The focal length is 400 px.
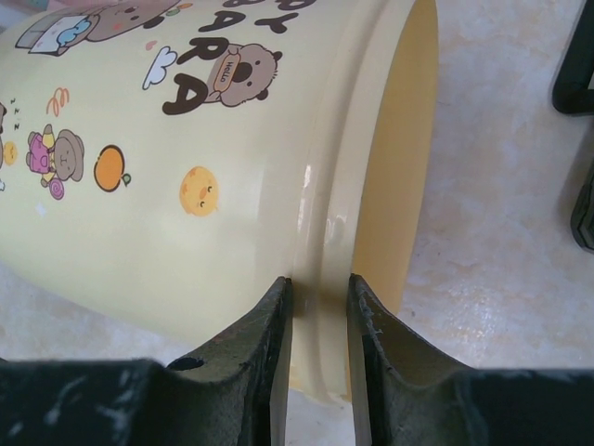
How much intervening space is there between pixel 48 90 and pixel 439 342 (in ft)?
1.076

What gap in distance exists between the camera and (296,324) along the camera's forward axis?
0.143 meters

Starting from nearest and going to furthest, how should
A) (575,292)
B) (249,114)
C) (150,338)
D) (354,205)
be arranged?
(354,205), (249,114), (575,292), (150,338)

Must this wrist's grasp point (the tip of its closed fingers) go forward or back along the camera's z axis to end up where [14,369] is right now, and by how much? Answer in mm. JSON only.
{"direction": "back", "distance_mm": 112}

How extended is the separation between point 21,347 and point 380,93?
19.73 inches

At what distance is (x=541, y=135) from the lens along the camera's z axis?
0.329 m

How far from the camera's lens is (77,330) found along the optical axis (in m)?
0.446

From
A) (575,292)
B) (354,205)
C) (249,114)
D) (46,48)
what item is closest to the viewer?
(354,205)

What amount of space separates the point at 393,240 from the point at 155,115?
0.161 meters

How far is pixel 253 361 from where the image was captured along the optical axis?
74 millimetres

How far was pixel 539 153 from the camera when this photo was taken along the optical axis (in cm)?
32.9

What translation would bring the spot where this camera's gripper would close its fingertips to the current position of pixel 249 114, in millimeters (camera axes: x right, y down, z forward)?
(-27, -62, 5)

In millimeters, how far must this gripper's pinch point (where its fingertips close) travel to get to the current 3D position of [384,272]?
117

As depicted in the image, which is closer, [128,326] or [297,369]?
[297,369]

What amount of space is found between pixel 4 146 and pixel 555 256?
1.265 ft

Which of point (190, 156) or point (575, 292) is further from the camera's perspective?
point (575, 292)

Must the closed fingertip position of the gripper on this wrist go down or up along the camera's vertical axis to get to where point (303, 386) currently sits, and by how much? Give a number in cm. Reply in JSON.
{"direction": "down", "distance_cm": 4.2}

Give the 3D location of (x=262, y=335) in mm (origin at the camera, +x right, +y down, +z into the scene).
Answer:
(-7, 25, 88)

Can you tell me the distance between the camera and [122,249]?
0.186 meters

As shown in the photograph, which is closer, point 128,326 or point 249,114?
point 249,114

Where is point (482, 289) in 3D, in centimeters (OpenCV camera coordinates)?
(16.1, 5.8, 33.5)

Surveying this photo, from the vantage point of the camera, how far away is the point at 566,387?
31mm

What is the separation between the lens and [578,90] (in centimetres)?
30.1

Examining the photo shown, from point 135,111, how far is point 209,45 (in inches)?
1.65

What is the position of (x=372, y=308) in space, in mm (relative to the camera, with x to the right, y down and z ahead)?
(20, 22, 104)

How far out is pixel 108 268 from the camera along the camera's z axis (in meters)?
0.195

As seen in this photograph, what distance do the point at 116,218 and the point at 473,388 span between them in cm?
17.9
